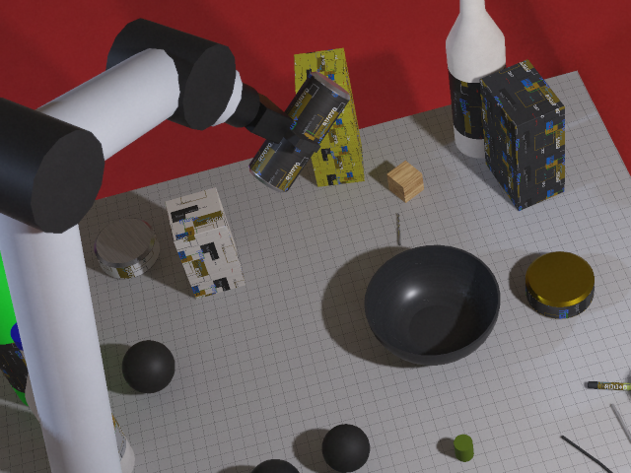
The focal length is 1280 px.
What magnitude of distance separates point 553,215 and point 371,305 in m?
0.290

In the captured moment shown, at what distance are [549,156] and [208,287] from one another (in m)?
0.475

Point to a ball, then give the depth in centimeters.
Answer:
(148,367), 157.8 centimeters

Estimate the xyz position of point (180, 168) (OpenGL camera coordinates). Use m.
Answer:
(-0.282, 0.142, -2.693)

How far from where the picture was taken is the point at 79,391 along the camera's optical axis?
1172 mm

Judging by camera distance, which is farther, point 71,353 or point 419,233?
point 419,233

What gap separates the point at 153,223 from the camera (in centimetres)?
179.7

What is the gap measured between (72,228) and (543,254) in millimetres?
740

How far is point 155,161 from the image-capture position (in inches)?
107.00

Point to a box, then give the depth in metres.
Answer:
(204, 242), 1.620 metres

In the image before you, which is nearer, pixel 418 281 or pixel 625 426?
pixel 625 426

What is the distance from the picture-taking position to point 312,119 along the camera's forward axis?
140.7 centimetres

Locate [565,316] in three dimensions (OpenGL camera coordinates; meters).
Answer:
(0.310, -0.100, -1.592)

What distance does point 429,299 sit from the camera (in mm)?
1642

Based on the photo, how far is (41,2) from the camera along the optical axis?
10.138ft

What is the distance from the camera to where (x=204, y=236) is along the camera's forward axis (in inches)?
63.38

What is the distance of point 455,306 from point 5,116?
2.519 ft

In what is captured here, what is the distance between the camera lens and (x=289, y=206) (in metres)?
1.778

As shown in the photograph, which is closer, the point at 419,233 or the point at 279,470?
the point at 279,470
